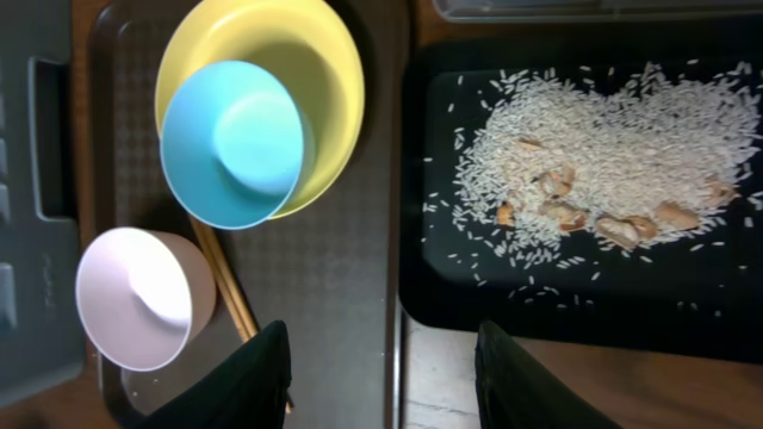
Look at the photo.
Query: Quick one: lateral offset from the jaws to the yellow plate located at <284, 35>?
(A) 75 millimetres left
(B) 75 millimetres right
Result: A
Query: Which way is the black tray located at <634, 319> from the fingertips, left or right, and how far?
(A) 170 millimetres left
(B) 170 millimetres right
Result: B
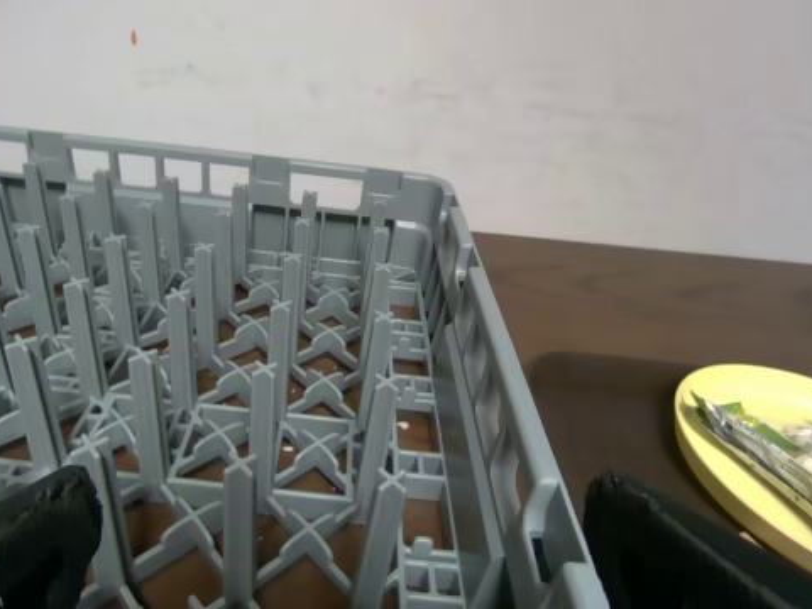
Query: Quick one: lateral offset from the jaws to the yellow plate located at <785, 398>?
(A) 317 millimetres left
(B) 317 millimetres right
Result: B
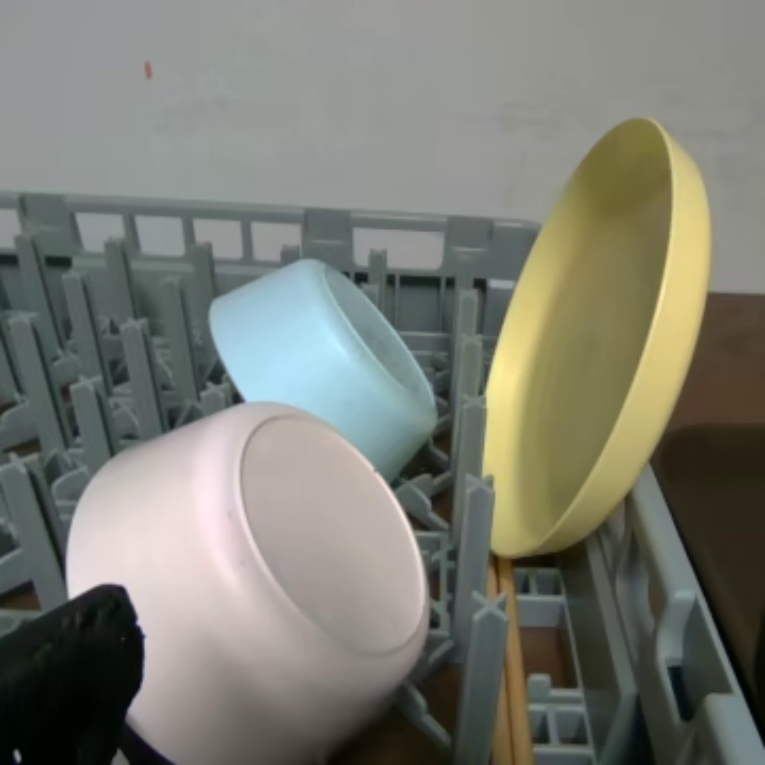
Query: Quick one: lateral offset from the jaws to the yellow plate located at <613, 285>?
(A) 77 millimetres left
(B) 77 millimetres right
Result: B
